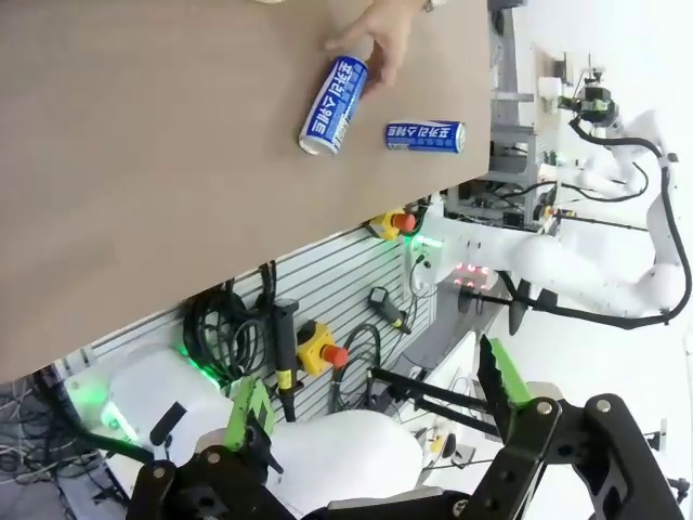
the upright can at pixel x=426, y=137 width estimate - 4.8 cm
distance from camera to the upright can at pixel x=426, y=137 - 59.1 cm
